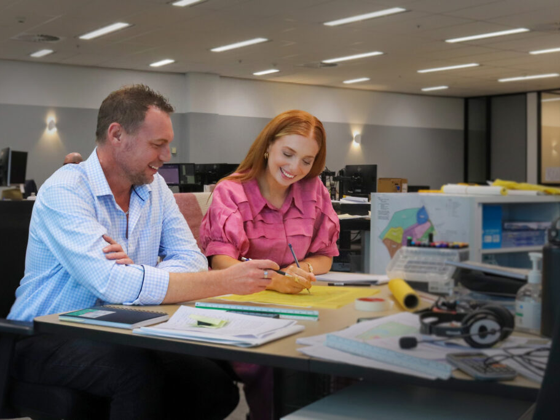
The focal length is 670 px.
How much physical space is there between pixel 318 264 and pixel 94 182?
0.80 m

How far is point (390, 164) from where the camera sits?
14802 mm

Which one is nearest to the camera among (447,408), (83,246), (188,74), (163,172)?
(447,408)

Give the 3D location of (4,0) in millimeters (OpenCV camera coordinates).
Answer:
(-2917, -2214, 7134)

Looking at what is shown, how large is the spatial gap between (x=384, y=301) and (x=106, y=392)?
2.43ft

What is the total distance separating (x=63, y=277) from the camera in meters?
1.71

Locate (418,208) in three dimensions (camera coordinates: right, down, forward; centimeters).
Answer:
(24, 0, 116)

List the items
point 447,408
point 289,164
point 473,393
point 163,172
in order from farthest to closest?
point 163,172 → point 289,164 → point 447,408 → point 473,393

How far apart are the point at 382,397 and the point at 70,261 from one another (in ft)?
2.60

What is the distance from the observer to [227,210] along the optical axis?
2.14 metres

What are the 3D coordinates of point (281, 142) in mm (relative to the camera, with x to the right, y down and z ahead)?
(4, -218, 2174)

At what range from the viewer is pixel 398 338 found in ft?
3.46

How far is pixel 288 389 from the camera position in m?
1.48

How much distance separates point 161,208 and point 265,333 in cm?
86

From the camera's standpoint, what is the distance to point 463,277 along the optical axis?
1062 millimetres

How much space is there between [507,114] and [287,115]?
1396 cm

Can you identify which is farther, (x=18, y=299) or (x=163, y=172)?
(x=163, y=172)

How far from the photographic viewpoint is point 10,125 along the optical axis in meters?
10.5

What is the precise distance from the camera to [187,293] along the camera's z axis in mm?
1630

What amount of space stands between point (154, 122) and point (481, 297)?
110 centimetres

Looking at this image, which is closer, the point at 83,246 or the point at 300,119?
the point at 83,246

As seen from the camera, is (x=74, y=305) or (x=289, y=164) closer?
(x=74, y=305)

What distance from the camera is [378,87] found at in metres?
14.1
